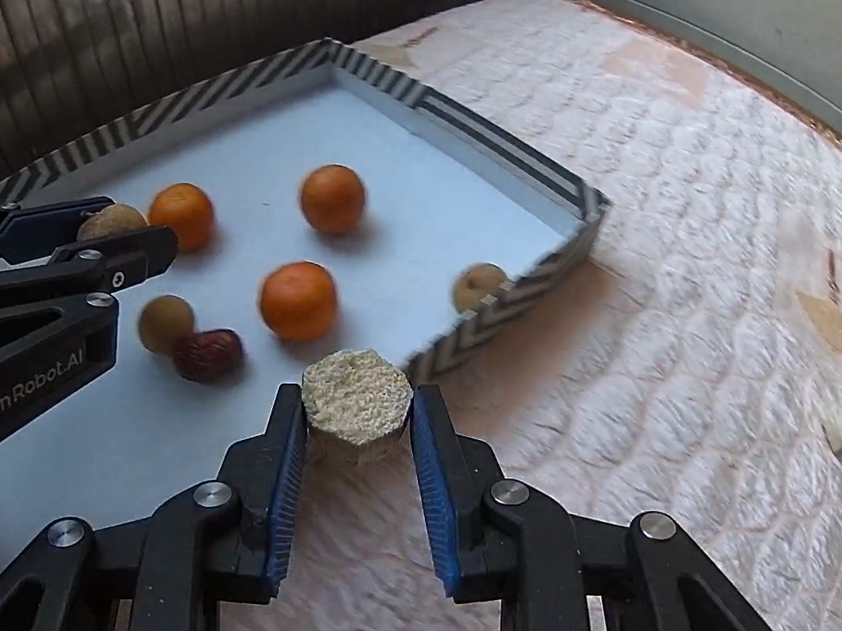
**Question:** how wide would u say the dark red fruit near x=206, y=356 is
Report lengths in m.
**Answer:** Roughly 0.018 meters.

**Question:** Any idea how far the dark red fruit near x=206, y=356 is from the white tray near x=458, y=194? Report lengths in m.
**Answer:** They're about 0.152 meters apart.

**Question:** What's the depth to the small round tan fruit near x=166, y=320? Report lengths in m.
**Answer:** I'd estimate 0.182 meters.

